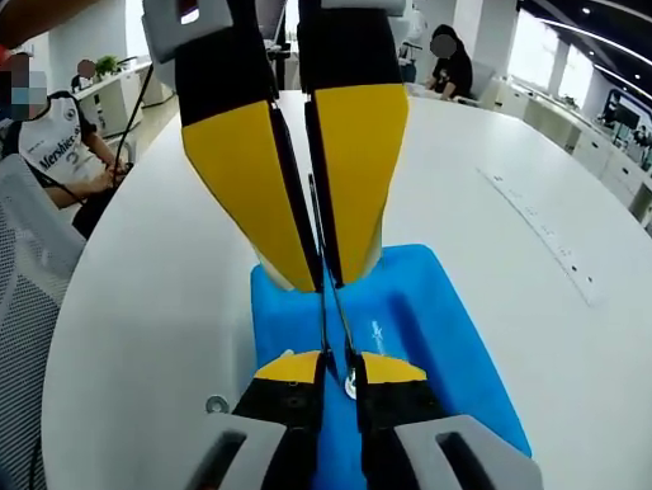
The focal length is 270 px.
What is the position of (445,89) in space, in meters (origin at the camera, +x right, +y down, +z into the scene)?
(0.917, -1.206, 1.681)

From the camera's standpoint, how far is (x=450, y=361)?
14.7cm

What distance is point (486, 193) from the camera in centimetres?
33.6

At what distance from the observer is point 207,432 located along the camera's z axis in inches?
2.02

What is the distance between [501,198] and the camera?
13.04 inches

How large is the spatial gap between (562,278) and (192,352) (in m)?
0.382

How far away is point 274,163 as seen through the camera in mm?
54

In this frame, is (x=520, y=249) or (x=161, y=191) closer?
(x=520, y=249)

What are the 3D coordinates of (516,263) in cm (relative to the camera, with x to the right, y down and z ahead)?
(20.9, 2.3, 24.1)

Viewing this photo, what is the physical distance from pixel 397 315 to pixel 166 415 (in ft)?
0.608

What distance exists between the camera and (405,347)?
177 millimetres

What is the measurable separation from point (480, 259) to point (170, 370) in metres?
0.294

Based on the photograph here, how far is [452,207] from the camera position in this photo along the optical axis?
0.304m

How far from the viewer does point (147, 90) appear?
110.10 inches

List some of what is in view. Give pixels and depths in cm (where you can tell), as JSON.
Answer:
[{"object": "container", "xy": [449, 348], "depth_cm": 14.8}, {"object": "tweezers", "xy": [321, 292]}]

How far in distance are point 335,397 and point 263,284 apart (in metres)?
0.085

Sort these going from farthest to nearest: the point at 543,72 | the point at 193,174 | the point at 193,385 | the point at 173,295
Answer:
the point at 543,72
the point at 193,174
the point at 173,295
the point at 193,385

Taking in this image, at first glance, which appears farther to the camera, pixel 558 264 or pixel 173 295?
pixel 558 264
